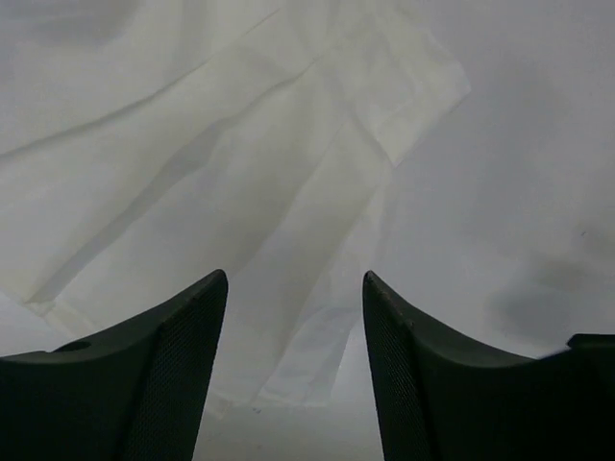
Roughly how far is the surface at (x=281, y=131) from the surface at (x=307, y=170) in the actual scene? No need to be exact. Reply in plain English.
Straight line: 37 mm.
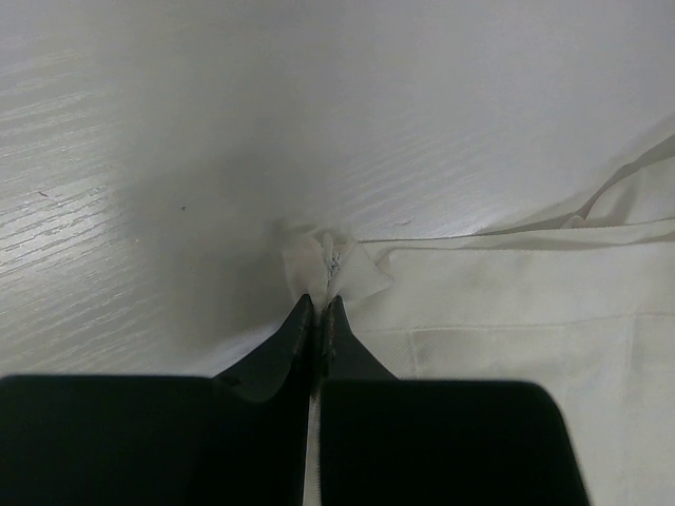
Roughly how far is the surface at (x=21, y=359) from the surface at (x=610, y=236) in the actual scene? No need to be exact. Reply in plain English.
Straight line: 235 mm.
